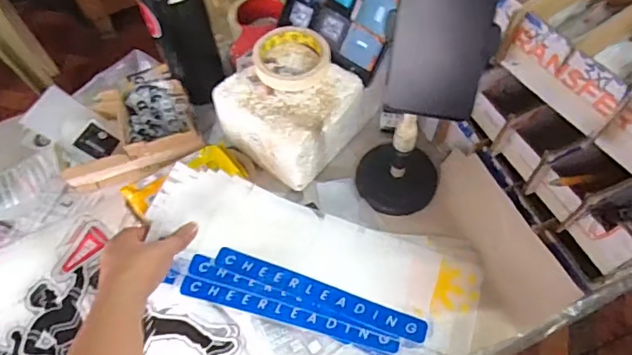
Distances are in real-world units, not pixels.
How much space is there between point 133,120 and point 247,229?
0.767 feet

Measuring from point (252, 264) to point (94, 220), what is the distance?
0.754ft

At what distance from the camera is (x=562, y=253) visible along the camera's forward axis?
0.529m

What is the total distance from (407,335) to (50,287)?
0.432 meters

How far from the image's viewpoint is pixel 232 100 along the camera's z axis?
0.603 m

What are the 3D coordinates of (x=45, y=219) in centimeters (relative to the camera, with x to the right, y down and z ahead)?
(-36.7, 5.7, 66.6)

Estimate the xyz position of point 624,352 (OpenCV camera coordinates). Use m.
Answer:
(0.818, 0.465, 1.298)

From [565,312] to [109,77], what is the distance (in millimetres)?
987

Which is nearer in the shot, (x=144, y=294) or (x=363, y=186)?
(x=144, y=294)

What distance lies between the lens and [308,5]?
0.652 meters

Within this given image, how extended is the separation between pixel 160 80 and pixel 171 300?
1.028ft

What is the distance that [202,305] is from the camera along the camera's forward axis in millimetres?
582

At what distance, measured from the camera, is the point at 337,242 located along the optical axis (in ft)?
2.050

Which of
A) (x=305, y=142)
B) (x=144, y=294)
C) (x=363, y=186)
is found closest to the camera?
(x=144, y=294)

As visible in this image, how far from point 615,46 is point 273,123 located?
0.384 meters

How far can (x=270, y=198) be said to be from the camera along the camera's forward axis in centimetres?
63.3

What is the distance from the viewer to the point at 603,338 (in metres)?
1.369

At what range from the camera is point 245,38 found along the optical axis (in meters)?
0.742

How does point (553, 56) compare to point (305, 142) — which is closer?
point (553, 56)

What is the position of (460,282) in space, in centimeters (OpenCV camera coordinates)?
(17.2, 12.6, 58.5)

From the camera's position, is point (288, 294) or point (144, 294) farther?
point (288, 294)

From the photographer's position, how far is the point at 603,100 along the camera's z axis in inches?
18.41

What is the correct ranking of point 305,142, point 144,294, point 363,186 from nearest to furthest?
1. point 144,294
2. point 305,142
3. point 363,186
